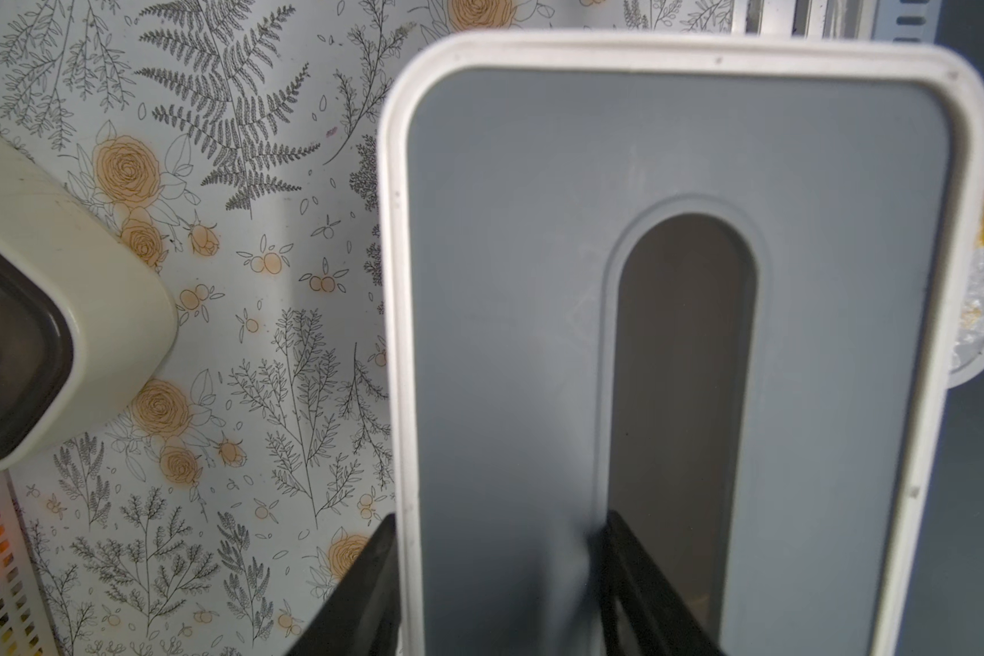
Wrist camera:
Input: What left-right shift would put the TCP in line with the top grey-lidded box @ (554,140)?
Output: right 1.0 cm
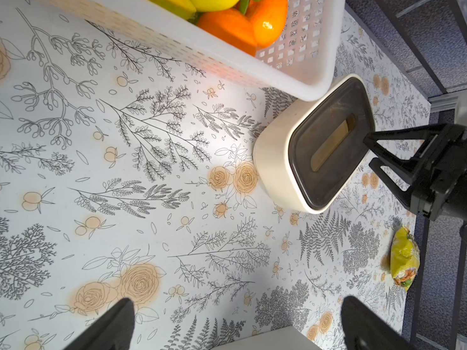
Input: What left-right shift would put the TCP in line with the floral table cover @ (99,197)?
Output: left 12.7 cm
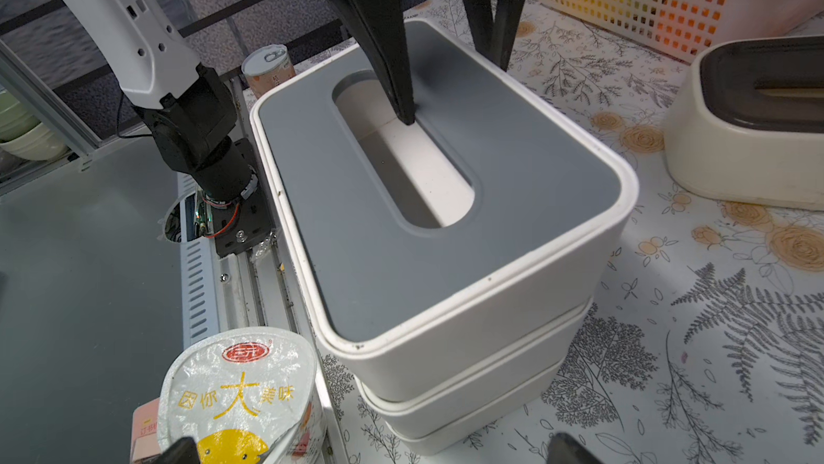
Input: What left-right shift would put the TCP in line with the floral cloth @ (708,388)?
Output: right 22.4 cm
